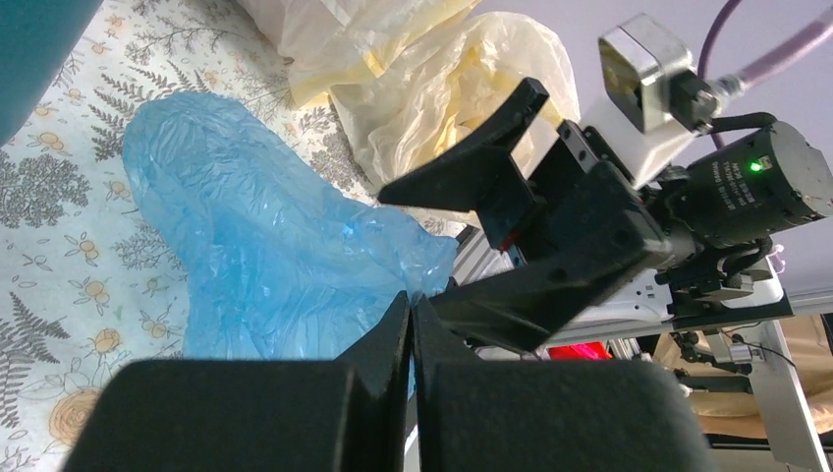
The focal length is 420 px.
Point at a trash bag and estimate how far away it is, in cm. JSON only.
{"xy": [409, 112], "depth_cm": 59.3}
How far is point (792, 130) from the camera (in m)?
0.227
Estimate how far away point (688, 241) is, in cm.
26.9
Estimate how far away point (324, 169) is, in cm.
58.4
